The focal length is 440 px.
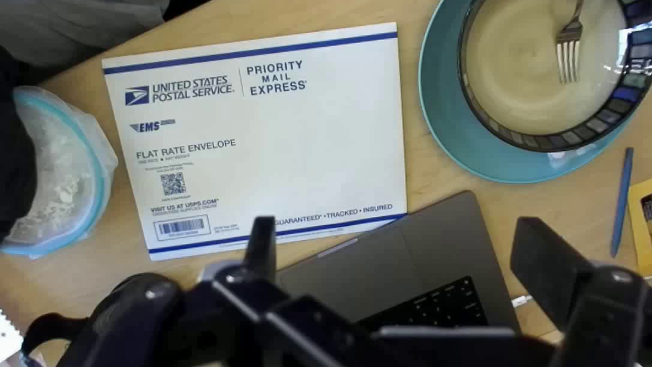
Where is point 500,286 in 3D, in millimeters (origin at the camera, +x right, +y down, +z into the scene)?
(225, 134, 578)

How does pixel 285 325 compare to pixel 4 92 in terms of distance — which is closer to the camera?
pixel 285 325

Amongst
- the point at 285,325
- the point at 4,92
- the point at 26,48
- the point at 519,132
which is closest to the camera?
the point at 285,325

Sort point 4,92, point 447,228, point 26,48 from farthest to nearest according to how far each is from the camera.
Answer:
point 447,228, point 26,48, point 4,92

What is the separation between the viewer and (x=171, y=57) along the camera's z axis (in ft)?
1.502

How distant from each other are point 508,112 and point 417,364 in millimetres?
474

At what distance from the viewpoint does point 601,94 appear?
18.91 inches

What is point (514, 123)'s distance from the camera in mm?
496

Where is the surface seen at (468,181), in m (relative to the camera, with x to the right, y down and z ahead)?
(0.174, -0.003, 0.546)

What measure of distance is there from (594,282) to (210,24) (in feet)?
1.414

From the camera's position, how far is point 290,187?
0.522 m

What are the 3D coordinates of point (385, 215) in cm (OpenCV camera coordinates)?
(7.4, 3.9, 54.6)

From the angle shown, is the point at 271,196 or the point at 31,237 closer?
the point at 31,237

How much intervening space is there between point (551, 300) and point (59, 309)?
57.9 cm

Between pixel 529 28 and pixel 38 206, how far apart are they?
1.765ft

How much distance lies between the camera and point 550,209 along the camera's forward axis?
1.863ft

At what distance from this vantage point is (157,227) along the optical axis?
514mm

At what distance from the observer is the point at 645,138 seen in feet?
1.807

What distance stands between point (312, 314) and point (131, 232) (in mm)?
480

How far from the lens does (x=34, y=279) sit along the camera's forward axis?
521 millimetres

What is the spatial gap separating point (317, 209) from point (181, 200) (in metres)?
0.161

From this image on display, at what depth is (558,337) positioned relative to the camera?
621 mm

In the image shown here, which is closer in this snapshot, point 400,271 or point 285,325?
point 285,325
